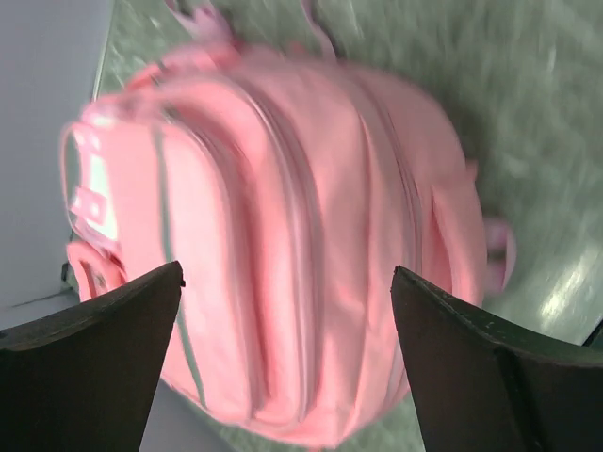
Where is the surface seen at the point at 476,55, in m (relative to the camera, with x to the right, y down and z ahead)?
(0.156, -0.154, 0.323)

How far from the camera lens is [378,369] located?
0.241 m

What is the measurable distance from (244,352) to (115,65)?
535 millimetres

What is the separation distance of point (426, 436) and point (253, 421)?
192 millimetres

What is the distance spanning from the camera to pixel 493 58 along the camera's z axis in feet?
1.039

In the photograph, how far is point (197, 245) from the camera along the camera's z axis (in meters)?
0.228

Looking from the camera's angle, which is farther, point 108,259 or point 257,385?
point 108,259

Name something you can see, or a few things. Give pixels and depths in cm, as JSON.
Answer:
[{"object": "blurred bag", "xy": [283, 207], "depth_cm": 21.0}]

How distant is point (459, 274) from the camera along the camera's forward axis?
240mm

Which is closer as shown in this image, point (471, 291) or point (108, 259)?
point (471, 291)

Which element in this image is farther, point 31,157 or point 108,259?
point 31,157

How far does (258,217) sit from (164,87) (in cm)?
12.4

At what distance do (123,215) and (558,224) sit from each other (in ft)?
1.155

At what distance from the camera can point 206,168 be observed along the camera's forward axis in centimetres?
21.1

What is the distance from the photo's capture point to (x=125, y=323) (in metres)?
0.101

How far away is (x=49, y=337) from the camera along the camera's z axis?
0.072m

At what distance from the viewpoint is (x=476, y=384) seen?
76mm

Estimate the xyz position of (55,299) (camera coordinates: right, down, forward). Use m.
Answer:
(-0.488, 0.143, 0.727)
